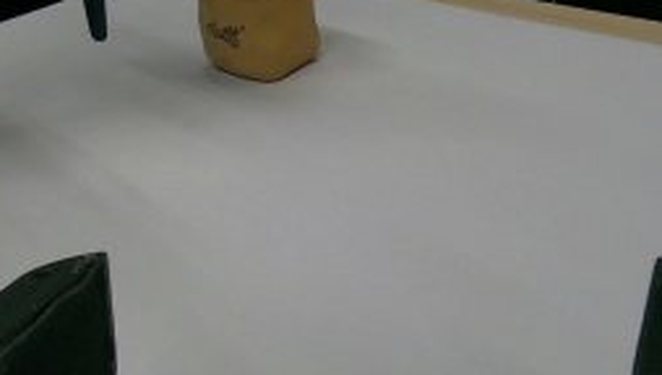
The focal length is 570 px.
Checking: how far is the tan sack-shaped holder near (259, 9) from my camera right now? Answer: Roughly 14.3 inches
Checking: how far is the spot at pixel (355, 95) from my camera right now? Answer: Roughly 14.5 inches
Checking: how far is the spot at pixel (546, 69) from my camera right now? Answer: Roughly 14.9 inches
Checking: how far is the spot at pixel (486, 180) from my camera right now? Answer: Roughly 11.2 inches
Checking: how far is the spot at pixel (483, 246) from my camera right now? Answer: Roughly 9.7 inches
Checking: how far is the spot at pixel (92, 188) from my camera right now? Answer: Roughly 12.1 inches
what's the real distance the spot at pixel (486, 180) to the spot at pixel (92, 188) Answer: Roughly 8.2 inches
